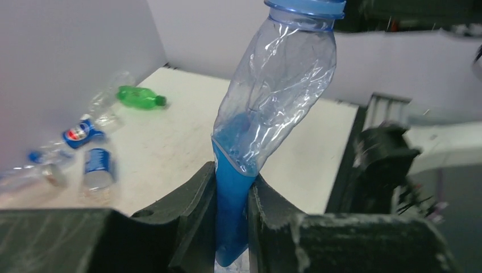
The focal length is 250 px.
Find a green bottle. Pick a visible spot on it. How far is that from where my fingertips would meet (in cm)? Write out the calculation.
Where the fingertips would meet: pixel (231, 167), depth ~ 14.9 cm
Green bottle: pixel (139, 98), depth ~ 72.5 cm
Forward = object depth - fingertip depth = 72.5 - 14.9 = 57.6 cm
Right of the fingertips ~ -29.1 cm
Down from the fingertips ~ -14.0 cm
Total distance = sqrt(forward**2 + right**2 + down**2) = sqrt(57.6**2 + (-29.1)**2 + (-14.0)**2) = 66.0 cm
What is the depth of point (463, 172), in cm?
48.7
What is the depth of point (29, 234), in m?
0.032
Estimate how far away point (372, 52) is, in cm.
59.7
